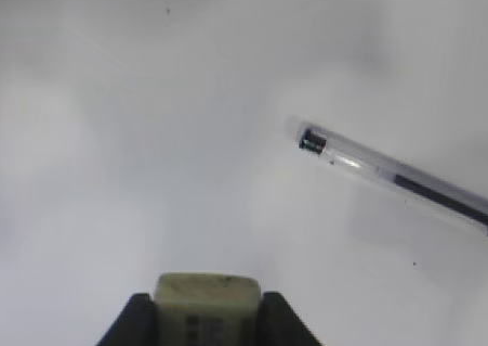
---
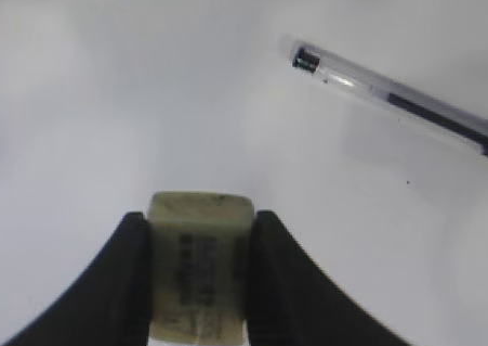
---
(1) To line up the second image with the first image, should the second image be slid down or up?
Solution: down
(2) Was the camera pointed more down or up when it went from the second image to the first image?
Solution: up
